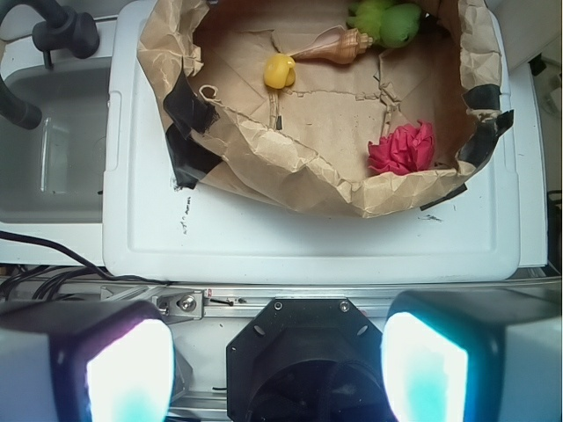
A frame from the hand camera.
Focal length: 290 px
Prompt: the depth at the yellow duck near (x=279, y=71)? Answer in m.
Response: around 0.265 m

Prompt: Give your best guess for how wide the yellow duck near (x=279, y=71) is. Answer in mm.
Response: around 28 mm

